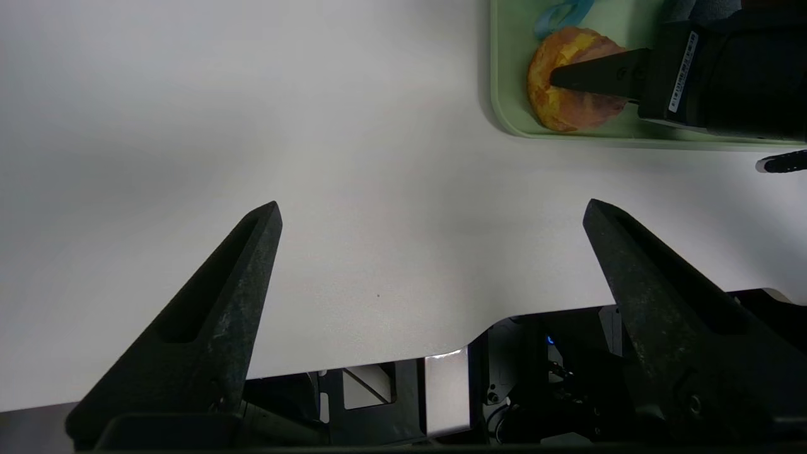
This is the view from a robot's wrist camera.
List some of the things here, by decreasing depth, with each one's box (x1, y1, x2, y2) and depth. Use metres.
1. green tray: [491, 0, 798, 148], 0.347 m
2. round brown bread: [527, 26, 627, 132], 0.299 m

